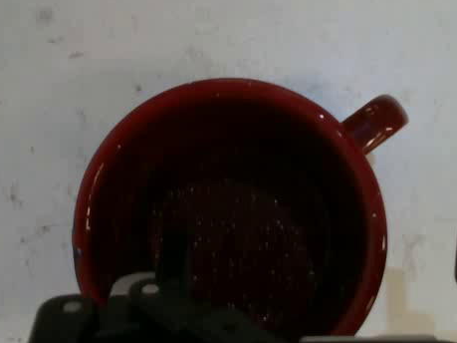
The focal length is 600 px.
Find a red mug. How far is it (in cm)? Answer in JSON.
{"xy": [241, 161], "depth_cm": 27.5}
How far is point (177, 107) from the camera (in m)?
0.204
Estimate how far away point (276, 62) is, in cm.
29.5
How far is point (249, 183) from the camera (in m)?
0.276
